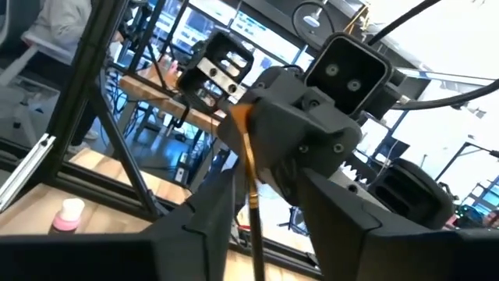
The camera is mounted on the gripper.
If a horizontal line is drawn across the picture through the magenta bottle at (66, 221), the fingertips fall above it.
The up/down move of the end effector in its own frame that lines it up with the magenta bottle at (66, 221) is 7 inches down.
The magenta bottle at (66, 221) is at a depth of 14 inches.
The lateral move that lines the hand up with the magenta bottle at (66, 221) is 11 inches left.
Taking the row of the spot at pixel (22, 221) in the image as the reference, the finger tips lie above it.
